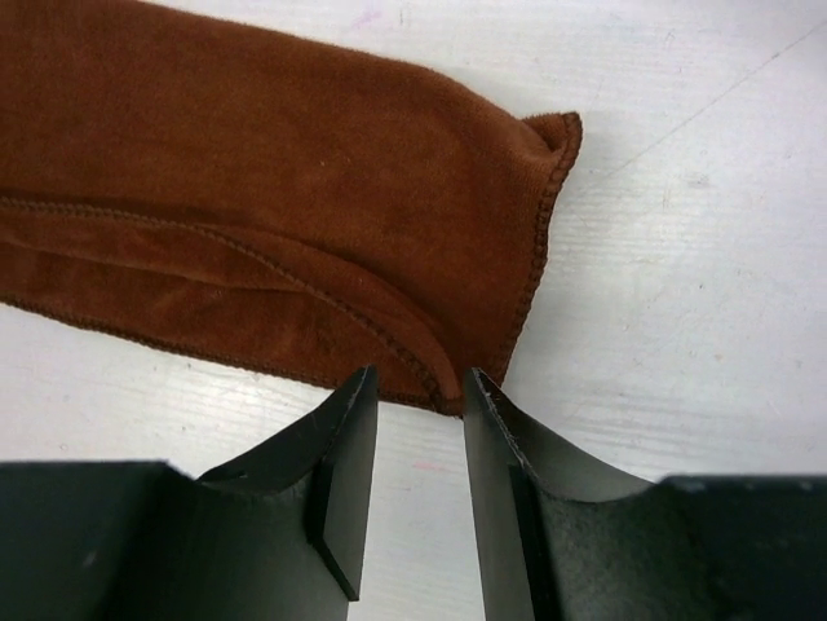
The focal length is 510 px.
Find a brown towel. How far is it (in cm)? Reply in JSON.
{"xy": [228, 193], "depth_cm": 22.0}
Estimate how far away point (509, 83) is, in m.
0.199
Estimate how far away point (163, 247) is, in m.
0.225
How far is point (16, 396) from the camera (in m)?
0.256
